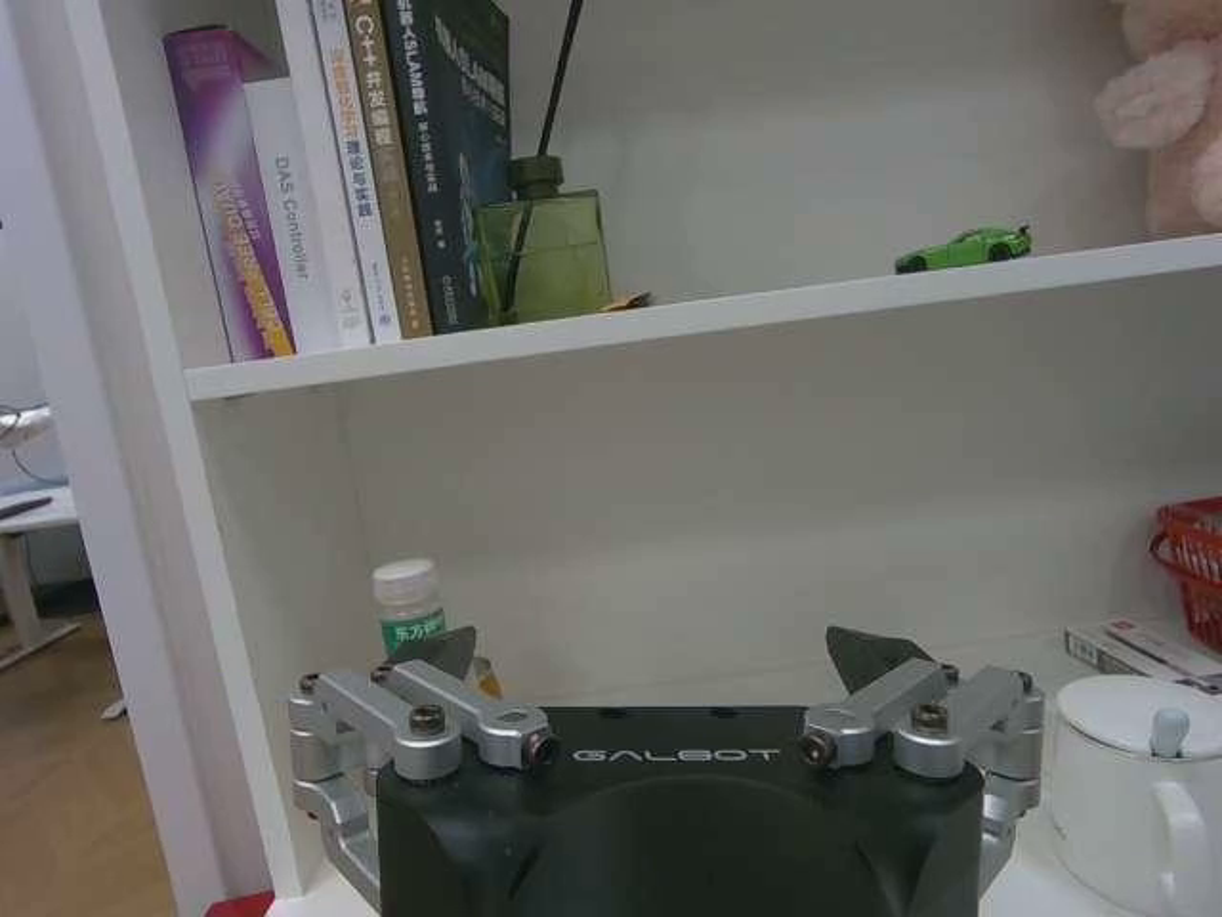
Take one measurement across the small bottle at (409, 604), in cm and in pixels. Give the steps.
Physical size: about 3.8 cm
Edges: (379, 610), (439, 599)
Size in the image = sqrt((439 - 379)^2 + (610 - 599)^2) = 61 px
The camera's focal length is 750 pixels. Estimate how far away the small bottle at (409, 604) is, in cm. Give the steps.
Distance = focal length * physical size / size in the image = 750 * 3.8 / 61 = 46.7 cm
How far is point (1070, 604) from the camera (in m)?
0.712
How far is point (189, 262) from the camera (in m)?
0.452
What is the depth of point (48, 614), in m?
3.797
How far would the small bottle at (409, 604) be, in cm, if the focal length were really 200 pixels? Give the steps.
Distance = focal length * physical size / size in the image = 200 * 3.8 / 61 = 12.5 cm
